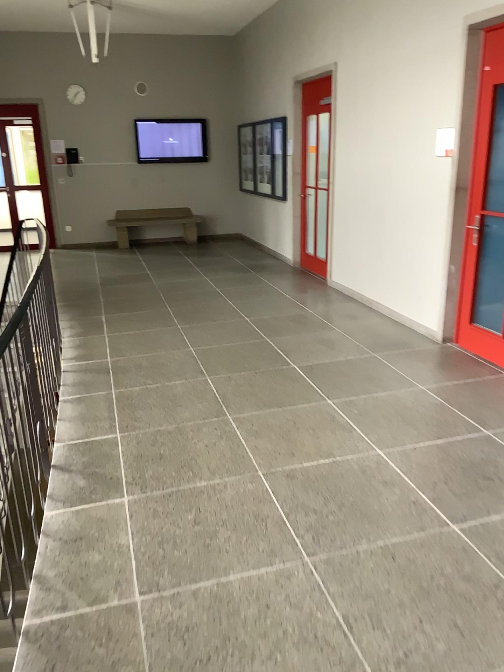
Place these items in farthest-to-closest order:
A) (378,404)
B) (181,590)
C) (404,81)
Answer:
(404,81) → (378,404) → (181,590)

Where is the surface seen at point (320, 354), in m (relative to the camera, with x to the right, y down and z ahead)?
(0.56, 0.21, 4.54)

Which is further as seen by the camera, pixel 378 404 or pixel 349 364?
pixel 349 364

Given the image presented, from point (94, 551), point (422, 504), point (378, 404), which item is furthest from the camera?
point (378, 404)

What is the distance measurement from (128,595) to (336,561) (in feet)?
2.73

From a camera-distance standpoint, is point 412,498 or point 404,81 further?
point 404,81

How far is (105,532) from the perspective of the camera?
8.16 ft

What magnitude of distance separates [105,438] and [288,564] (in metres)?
1.49

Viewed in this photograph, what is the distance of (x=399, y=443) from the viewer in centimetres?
317

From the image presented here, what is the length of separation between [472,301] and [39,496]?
340 cm

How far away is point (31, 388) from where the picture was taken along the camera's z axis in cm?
259

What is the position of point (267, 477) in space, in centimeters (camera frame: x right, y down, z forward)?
(9, 77, 288)

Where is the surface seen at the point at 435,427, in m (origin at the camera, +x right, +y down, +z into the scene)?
(1.10, 0.59, 3.34)

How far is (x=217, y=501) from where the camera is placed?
2.69 meters

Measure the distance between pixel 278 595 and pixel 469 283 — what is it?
3.10m

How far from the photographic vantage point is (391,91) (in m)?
4.88

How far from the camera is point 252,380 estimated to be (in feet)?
13.4

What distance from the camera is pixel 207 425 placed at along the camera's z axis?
3.45m

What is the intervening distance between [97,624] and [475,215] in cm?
367

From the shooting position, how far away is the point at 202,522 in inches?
100

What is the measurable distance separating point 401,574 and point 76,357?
10.8ft

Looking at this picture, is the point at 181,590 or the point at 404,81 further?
the point at 404,81

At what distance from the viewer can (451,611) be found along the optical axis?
202 centimetres
